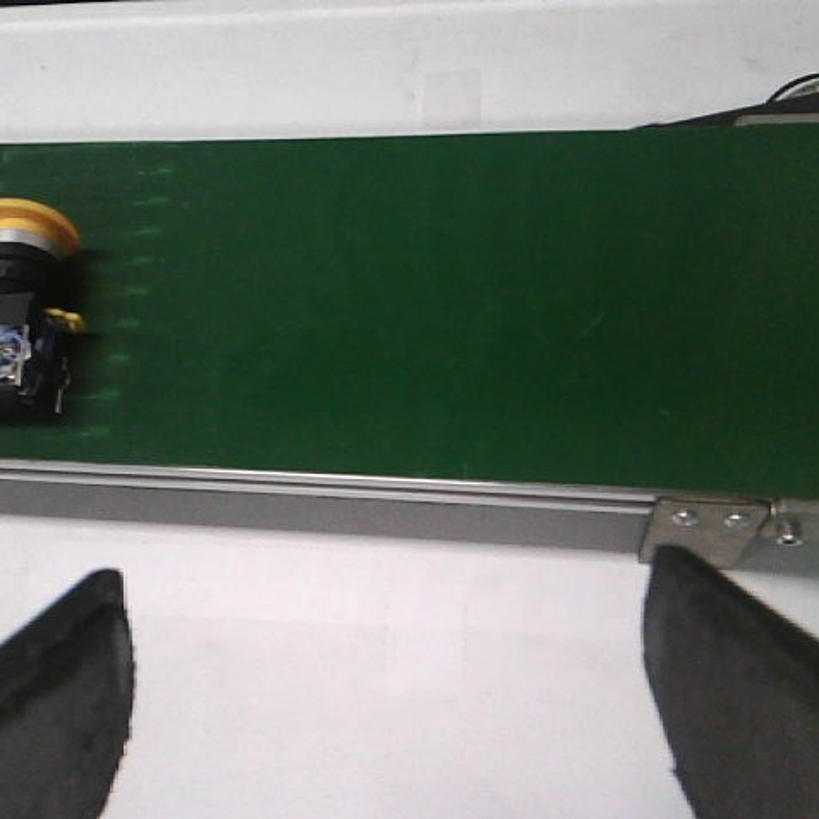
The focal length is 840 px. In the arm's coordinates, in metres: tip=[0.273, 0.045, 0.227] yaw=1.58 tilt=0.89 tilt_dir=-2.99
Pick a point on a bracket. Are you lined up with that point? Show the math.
Bracket: at (709, 524)
Going straight down, the gripper lands at: (506, 775)
Offset right in the image ≈ 0.076 m
Offset up in the image ≈ 0.064 m
Image right, in the arm's axes = (cos(yaw), sin(yaw)) = (cos(1.58), sin(1.58)) = (-0.009, 1.000)
Image up, in the arm's axes = (-sin(yaw), cos(yaw)) = (-1.000, -0.009)
Move = offset right * image right + offset up * image up = 0.076 * (-0.009, 1.000) + 0.064 * (-1.000, -0.009) = (-0.065, 0.075) m
Target = tip + move = (0.273, 0.045) + (-0.065, 0.075) = (0.208, 0.120) m
Distance to move = sqrt((-0.065)^2 + 0.075^2) = 0.099 m
Lined up (within 0.02 m)? 0.099 >= 0.02, so no
